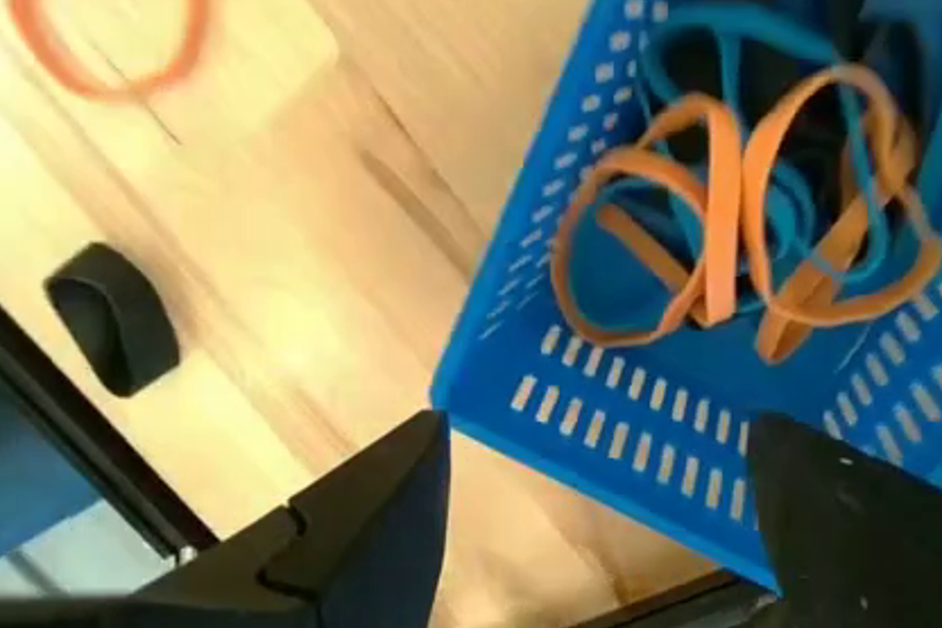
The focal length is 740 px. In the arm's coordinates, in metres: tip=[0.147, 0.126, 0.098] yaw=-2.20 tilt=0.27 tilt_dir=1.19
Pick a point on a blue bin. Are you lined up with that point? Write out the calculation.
Blue bin: at (723, 379)
Where the gripper would land: (676, 235)
Gap right in the image ≈ 0.018 m
Gap up in the image ≈ -0.048 m
Image right, in the arm's axes = (cos(yaw), sin(yaw)) = (cos(-2.20), sin(-2.20)) = (-0.589, -0.808)
Image up, in the arm's axes = (-sin(yaw), cos(yaw)) = (0.808, -0.589)
Move = gap right × image right + gap up × image up = 0.018 × (-0.589, -0.808) + (-0.048) × (0.808, -0.589) = (-0.049, 0.014) m
New position = tip + move = (0.147, 0.126) + (-0.049, 0.014) = (0.098, 0.140) m
Length of the move = √((-0.049)² + 0.014²) = 0.051 m
Lined up (within 0.02 m)? 0.051 ≥ 0.02, so no
